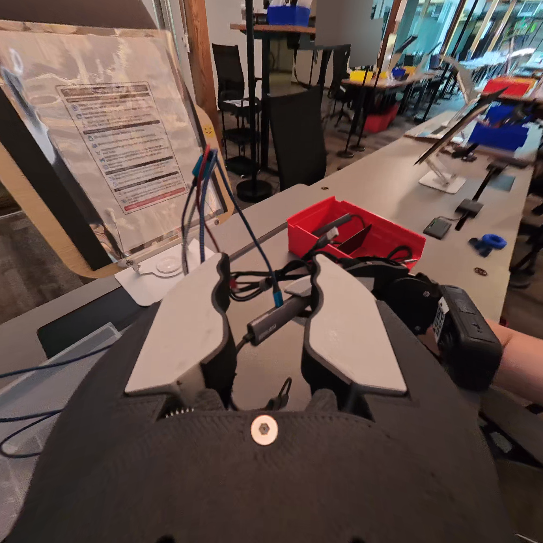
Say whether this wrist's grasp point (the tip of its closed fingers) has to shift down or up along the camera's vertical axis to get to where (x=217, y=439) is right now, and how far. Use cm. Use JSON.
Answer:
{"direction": "down", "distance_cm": 4.5}

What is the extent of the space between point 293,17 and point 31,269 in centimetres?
265.1

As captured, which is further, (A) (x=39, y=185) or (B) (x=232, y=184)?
(B) (x=232, y=184)

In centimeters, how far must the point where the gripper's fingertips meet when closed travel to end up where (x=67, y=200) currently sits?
37.5

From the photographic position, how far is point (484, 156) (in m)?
1.421

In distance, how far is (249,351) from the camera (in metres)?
0.444

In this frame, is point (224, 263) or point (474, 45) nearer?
point (224, 263)

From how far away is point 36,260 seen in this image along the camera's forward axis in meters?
1.593

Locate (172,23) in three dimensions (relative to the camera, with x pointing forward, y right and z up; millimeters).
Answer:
(3387, -1478, 3694)

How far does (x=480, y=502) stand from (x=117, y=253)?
475mm

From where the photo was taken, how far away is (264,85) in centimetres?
226.8

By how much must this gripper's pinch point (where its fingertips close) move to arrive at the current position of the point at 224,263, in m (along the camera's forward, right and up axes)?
(-0.026, -0.024, -0.005)

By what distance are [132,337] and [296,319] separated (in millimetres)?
196

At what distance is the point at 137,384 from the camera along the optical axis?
0.063 m

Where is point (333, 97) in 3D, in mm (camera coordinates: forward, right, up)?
(4078, 1106, 3116)

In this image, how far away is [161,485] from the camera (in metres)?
0.042

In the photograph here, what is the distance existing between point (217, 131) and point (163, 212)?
304.7 cm

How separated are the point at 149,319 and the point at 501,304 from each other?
0.776 metres

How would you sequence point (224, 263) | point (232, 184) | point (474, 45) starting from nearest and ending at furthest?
point (224, 263) → point (232, 184) → point (474, 45)

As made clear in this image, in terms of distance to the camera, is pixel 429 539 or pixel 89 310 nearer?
pixel 429 539

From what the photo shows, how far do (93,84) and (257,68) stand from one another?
229.48 inches

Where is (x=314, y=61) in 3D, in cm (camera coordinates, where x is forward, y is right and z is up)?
(356.0, 67.8, 327.7)

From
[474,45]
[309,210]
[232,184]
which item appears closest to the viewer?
[309,210]

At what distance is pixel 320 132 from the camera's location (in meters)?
1.232

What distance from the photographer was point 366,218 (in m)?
0.650

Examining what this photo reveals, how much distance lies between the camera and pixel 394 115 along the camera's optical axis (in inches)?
175.47

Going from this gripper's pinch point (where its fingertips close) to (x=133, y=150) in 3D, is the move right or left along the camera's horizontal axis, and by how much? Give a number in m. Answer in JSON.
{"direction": "left", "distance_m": 0.231}
